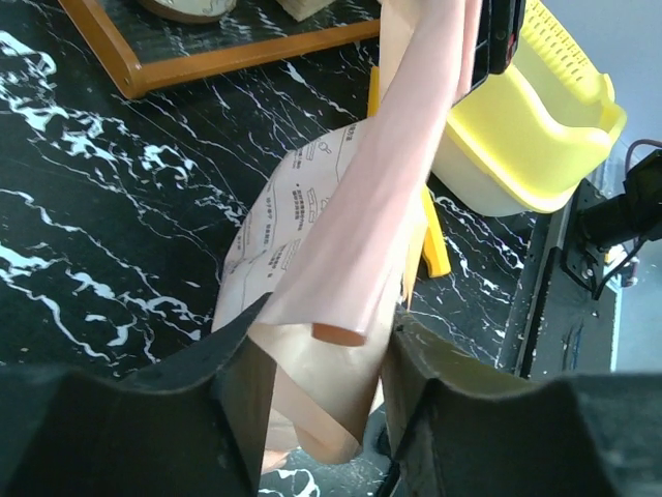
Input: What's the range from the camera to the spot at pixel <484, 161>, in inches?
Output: Depth: 15.9 in.
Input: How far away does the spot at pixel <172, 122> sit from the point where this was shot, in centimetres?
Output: Maybe 35.6 cm.
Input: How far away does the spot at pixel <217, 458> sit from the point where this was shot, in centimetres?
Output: About 7.9 cm from the camera.
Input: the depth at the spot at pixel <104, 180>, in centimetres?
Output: It's about 31.2 cm away.
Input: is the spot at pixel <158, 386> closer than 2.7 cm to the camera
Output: no
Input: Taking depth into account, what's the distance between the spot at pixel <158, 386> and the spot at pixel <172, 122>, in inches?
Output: It comes to 13.5 in.
